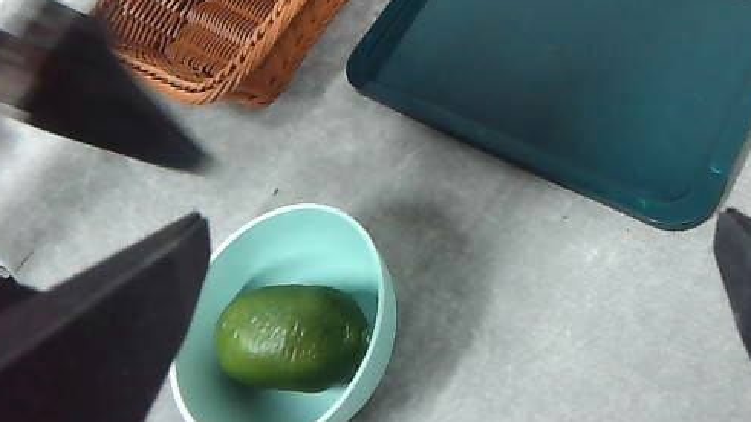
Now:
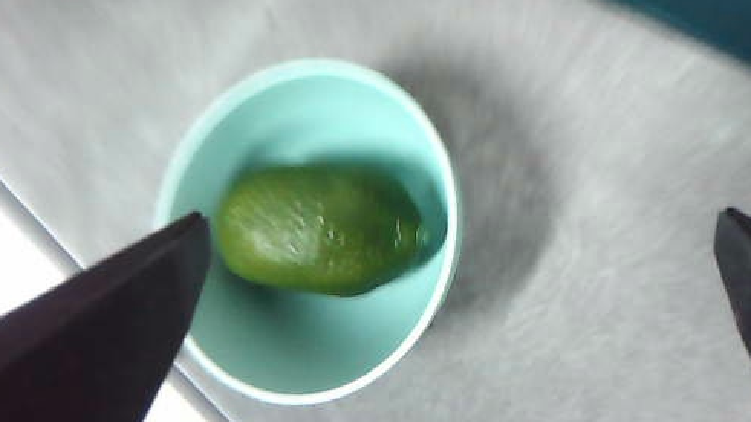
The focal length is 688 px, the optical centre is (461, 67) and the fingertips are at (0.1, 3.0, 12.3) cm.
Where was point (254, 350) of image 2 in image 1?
out of view
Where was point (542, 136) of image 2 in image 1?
[465, 265]
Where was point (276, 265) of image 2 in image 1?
[253, 355]
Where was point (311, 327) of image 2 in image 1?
[278, 421]
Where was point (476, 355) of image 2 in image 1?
out of view
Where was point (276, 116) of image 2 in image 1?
[268, 251]
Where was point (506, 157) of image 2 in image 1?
[439, 283]
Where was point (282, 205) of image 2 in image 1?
[262, 308]
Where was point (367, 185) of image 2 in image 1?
[327, 295]
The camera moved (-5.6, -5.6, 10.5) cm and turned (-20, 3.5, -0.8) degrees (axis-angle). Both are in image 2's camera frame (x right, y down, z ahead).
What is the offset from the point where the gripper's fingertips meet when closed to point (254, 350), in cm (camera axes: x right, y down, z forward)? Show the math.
Match in image 1: out of view, so can't triangulate
Depth ≈ 25.2 cm
Right of the camera = (x - centre x) * depth / focal length = (254 - 461) * 25.2 / 688 = -7.6 cm
Down from the camera = (y - centre y) * depth / focal length = (350 - 67) * 25.2 / 688 = 10.4 cm
Offset = (right, down, depth) - fingertips = (-7.6, 10.4, 25.2) - (0.1, 3.0, 12.3) = (-7.7, 7.4, 12.9) cm
Between the fingers? no
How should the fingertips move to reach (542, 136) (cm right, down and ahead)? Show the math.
Match in image 1: (465, 265)
Lens distortion: small
With the camera's turn undone = (465, 265) rotated by (20, -3.5, 0.8) degrees = (422, 19)
Disparity in x = 422 - 542 = -120 px
Pixels from centre = 422 - 461 = -39 px
Depth = (focal length * move right - pixels from centre * move ahead) / disparity = (688 * (-5.6) - (-39) * 10.5) / (-120) = (-3852.8 - (-409.5)) / (-120) = -3443.3 / (-120) = 28.7 cm
Right of the camera = (x - centre x) * depth / focal length = (542 - 461) * 28.7 / 688 = 3.4 cm
Down from the camera = (y - centre y) * depth / focal length = (136 - 67) * 28.7 / 688 = 2.9 cm
Offset = (right, down, depth) - fingertips = (3.4, 2.9, 28.7) - (0.1, 3.0, 12.3) = (3.3, -0.1, 16.4) cm
Between the fingers? no
